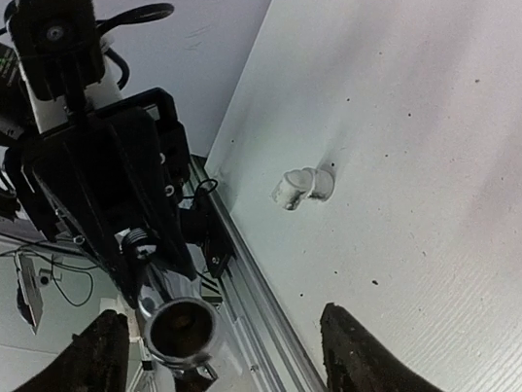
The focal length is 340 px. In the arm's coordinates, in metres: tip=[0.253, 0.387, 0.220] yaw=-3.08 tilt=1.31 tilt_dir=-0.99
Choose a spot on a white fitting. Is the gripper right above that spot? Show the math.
White fitting: pixel (302, 186)
Where the gripper would land: (484, 296)
Error right in the picture ~ -0.150 m
Error up in the picture ~ 0.153 m
Picture right, in the arm's axes = (cos(yaw), sin(yaw)) = (cos(-3.08), sin(-3.08)) = (-0.998, -0.062)
Picture up, in the arm's axes = (-sin(yaw), cos(yaw)) = (0.062, -0.998)
Move = error right * picture right + error up * picture up = -0.150 * (-0.998, -0.062) + 0.153 * (0.062, -0.998) = (0.159, -0.143) m
Target = tip + move = (0.253, 0.387) + (0.159, -0.143) = (0.412, 0.244) m
Distance to move = sqrt(0.159**2 + (-0.143)**2) = 0.214 m
Lined up (within 0.02 m)? 0.214 >= 0.02, so no
